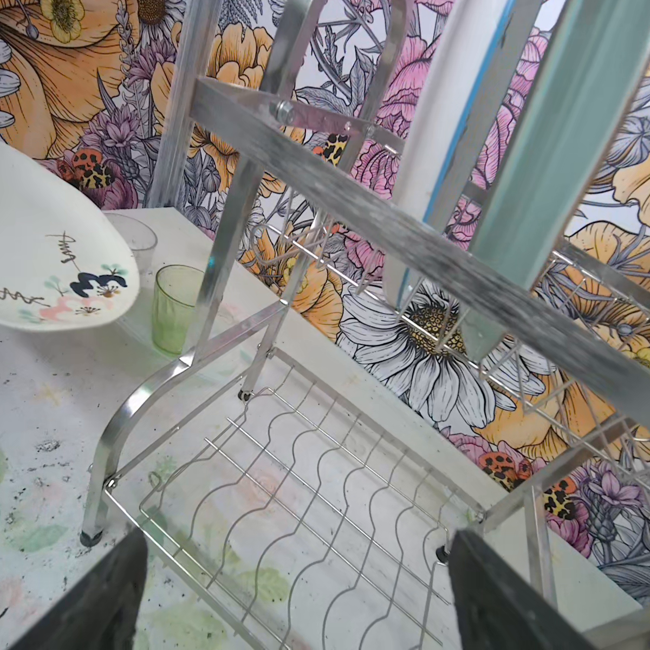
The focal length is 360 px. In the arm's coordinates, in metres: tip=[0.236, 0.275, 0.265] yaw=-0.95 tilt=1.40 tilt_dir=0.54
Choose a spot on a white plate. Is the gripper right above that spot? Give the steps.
White plate: pixel (15, 255)
Spot straight below the gripper: below the picture
Error right in the picture ~ -0.178 m
Error up in the picture ~ 0.203 m
Picture right, in the arm's axes = (cos(yaw), sin(yaw)) = (cos(-0.95), sin(-0.95)) = (0.582, -0.813)
Picture up, in the arm's axes = (-sin(yaw), cos(yaw)) = (0.813, 0.582)
Move = error right * picture right + error up * picture up = -0.178 * (0.582, -0.813) + 0.203 * (0.813, 0.582) = (0.061, 0.263) m
Target = tip + move = (0.236, 0.275) + (0.061, 0.263) = (0.297, 0.538) m
Distance to move = sqrt(0.061**2 + 0.263**2) = 0.270 m
Lined up (within 0.02 m)? 0.270 >= 0.02, so no
